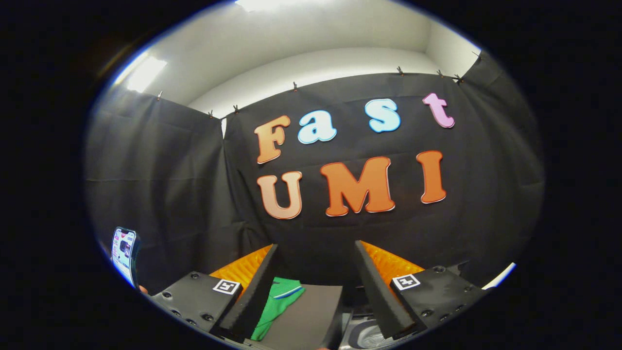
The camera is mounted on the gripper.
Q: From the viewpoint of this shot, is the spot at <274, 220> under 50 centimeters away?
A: no
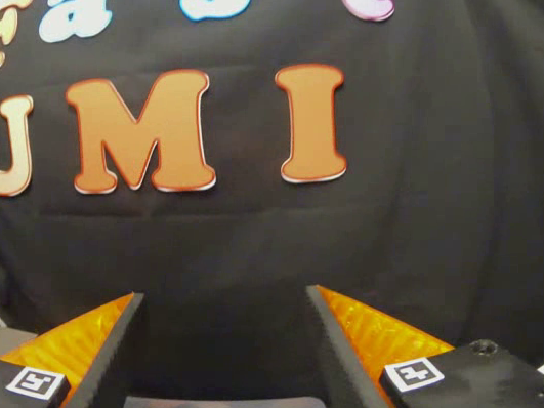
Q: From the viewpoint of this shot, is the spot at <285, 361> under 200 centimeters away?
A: yes
